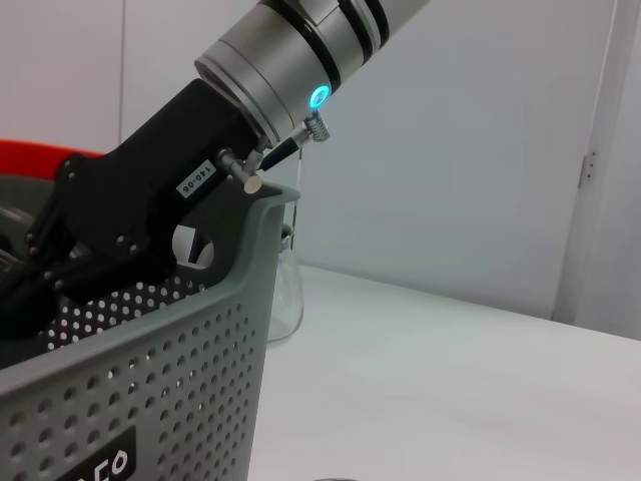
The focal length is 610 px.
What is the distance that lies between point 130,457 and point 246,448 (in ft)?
0.405

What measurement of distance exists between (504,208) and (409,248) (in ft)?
0.471

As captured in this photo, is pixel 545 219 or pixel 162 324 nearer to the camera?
pixel 162 324

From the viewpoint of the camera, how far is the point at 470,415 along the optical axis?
0.518 m

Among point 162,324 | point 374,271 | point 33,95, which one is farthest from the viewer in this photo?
point 374,271

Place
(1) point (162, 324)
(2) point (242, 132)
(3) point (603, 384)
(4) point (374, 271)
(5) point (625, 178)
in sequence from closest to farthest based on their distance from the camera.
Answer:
(1) point (162, 324), (2) point (242, 132), (3) point (603, 384), (5) point (625, 178), (4) point (374, 271)

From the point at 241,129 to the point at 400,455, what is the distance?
0.278 m

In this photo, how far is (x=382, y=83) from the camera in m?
0.863

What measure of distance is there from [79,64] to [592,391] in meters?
0.557

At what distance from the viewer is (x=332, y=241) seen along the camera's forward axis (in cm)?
93.4

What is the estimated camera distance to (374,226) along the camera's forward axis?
90.7 cm

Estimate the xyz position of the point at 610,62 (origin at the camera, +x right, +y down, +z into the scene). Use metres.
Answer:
(0.370, -0.227, 0.768)

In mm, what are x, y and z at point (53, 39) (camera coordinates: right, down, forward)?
(-204, -161, 482)

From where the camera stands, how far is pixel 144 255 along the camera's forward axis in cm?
28.1

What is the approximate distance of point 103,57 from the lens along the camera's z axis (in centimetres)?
53.2

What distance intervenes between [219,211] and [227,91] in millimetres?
117

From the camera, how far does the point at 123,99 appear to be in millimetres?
564

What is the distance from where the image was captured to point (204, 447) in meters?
0.294

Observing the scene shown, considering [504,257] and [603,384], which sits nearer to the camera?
[603,384]

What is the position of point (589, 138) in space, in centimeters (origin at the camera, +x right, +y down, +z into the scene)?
(35.5, -13.7, 79.3)

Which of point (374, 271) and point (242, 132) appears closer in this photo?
point (242, 132)

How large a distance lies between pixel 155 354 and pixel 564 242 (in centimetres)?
71.0

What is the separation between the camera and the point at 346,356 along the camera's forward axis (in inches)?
24.22
